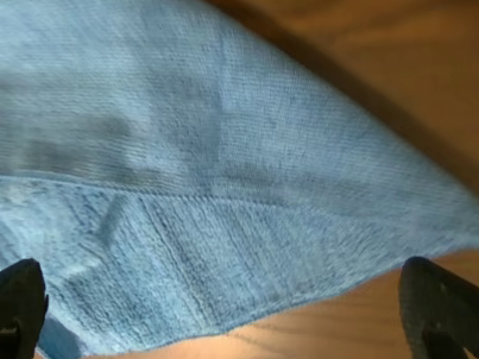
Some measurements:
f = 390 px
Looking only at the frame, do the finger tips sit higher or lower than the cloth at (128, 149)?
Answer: lower
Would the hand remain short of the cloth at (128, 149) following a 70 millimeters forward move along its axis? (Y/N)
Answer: Y
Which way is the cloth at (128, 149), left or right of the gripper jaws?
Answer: left
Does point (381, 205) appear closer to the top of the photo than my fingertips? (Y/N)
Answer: Y
